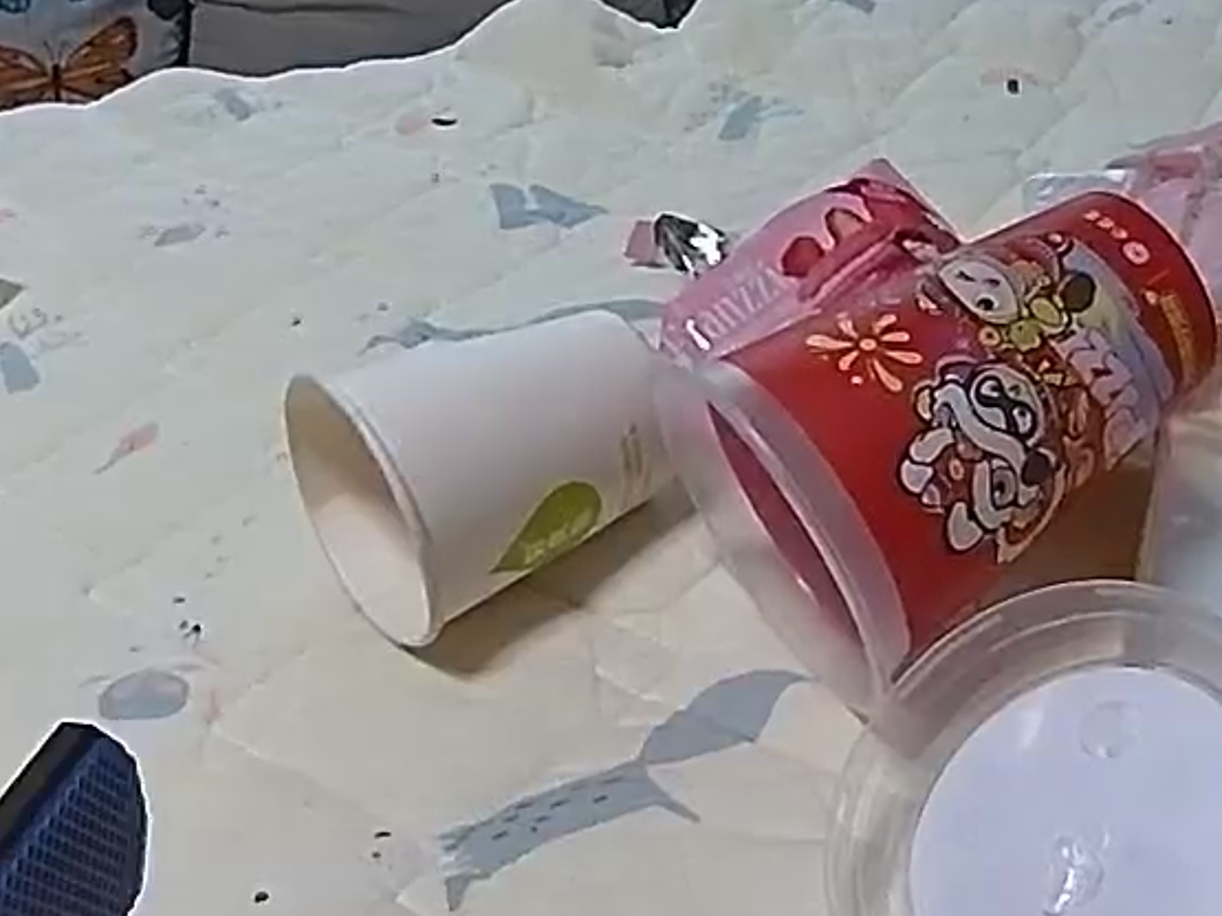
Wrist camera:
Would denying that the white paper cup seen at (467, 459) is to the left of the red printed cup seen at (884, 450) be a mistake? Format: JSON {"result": "yes"}
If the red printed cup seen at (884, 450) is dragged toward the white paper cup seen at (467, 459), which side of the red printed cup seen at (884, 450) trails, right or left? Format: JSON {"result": "right"}
